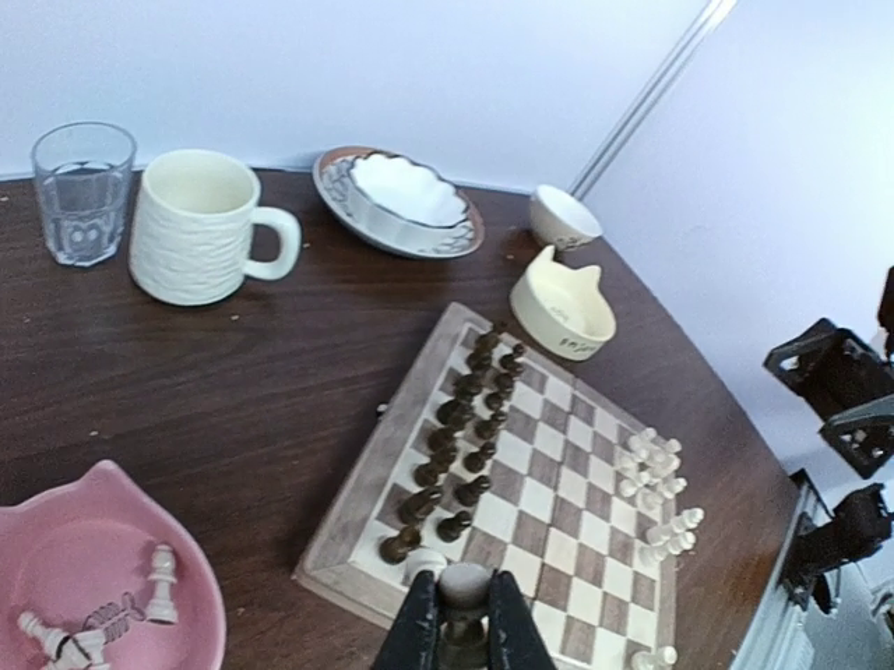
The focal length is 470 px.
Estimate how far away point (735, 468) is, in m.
0.565
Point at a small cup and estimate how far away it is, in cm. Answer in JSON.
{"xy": [197, 215], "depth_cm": 26.9}
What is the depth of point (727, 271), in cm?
74.9
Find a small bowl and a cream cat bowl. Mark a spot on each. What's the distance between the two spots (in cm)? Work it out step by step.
Small bowl: at (563, 224), depth ≈ 62.4 cm
Cream cat bowl: at (573, 335), depth ≈ 49.6 cm
Offset across the image ≈ 16.0 cm
Depth offset = 62.4 − 49.6 = 12.8 cm
Total distance = √(offset across the image² + depth offset²) = √(16.0² + 12.8²) = 20.5 cm
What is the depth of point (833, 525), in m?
0.469
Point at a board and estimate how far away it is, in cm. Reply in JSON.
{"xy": [551, 524], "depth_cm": 32.7}
